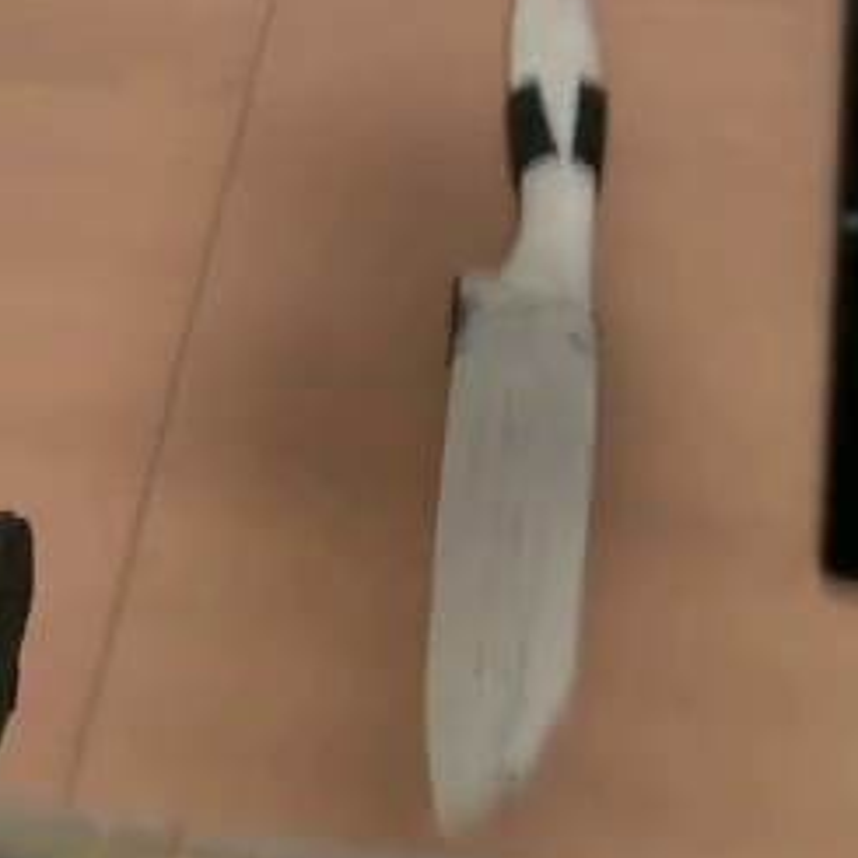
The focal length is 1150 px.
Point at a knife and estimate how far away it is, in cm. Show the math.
Position in the image: (523, 341)
Edges: (452, 395), (592, 405)
Apparent span = √((592 - 452)² + (405 - 395)²) = 140 px
Physical span ≈ 4.1 cm
Distance = focal length · physical span / apparent span = 1150 · 4.1 / 140 = 33.7 cm
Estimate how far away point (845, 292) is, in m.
0.349
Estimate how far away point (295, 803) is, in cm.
30.0
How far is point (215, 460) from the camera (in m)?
0.336
